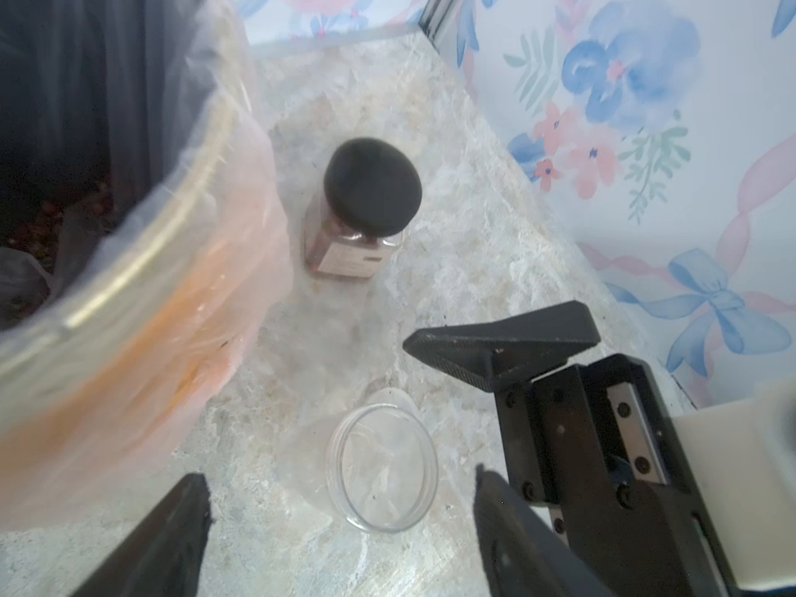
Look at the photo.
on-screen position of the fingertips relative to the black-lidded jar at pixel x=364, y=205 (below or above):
below
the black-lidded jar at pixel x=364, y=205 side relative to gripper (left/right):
right
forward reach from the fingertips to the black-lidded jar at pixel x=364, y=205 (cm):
23.1
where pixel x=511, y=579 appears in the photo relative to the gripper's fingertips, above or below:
below
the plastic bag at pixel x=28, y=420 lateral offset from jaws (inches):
left 2.9
